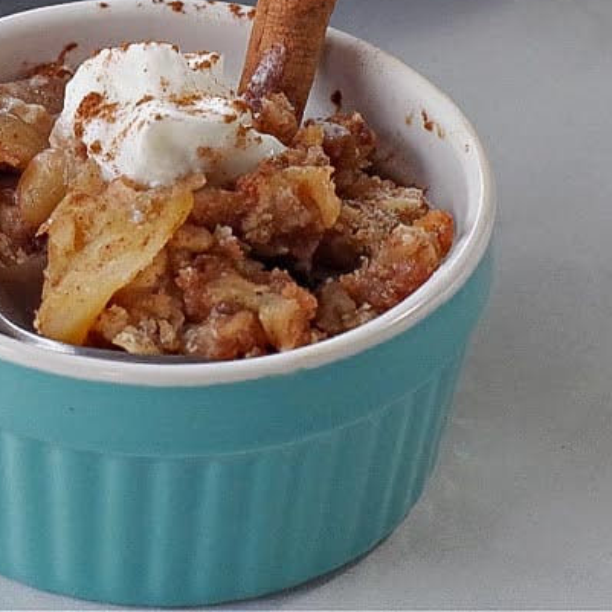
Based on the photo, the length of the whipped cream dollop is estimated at 3.2 centimeters.
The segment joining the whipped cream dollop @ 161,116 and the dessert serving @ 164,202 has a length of 1.3 centimeters.
